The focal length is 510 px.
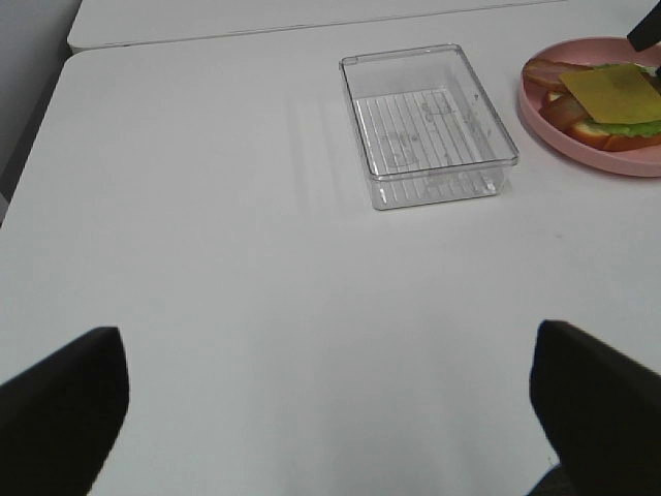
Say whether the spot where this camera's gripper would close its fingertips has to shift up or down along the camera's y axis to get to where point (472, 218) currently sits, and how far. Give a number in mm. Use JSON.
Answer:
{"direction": "up", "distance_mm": 38}

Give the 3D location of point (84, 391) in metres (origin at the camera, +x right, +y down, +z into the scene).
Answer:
(-0.048, 0.032, 0.101)

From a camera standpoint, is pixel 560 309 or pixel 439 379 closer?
pixel 439 379

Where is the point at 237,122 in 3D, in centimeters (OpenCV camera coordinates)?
(-10.2, -11.4, 56.6)

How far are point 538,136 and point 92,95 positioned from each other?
1.661ft

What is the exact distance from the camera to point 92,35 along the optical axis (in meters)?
0.696

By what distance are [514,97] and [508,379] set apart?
337mm

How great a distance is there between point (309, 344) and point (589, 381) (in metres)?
0.304

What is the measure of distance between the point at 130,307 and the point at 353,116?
27.8cm

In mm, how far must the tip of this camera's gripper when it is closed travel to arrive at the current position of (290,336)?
280

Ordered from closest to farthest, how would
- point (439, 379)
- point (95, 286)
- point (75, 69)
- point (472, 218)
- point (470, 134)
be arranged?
1. point (439, 379)
2. point (95, 286)
3. point (472, 218)
4. point (470, 134)
5. point (75, 69)

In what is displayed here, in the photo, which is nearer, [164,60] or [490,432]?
[490,432]

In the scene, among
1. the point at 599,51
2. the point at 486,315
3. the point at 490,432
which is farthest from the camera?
the point at 599,51

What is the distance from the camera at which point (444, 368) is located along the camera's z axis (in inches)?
14.66

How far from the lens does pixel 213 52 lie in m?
0.658

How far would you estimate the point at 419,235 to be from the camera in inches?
17.86

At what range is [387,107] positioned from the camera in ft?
1.874

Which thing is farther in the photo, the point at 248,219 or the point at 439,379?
the point at 248,219

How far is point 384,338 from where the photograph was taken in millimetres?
390

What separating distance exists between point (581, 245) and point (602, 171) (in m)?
0.100

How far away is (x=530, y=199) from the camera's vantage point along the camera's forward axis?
47.5 centimetres

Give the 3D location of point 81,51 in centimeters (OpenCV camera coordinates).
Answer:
(-32.7, -23.0, 68.0)

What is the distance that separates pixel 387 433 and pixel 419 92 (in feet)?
1.263

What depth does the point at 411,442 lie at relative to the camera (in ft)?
1.116

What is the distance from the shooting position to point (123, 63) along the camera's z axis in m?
0.650

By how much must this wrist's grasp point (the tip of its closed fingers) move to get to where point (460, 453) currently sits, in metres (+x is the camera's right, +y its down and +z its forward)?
(0.086, 0.117, 0.214)

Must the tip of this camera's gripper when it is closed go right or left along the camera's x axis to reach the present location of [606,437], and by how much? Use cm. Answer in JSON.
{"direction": "right", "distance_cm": 5.1}
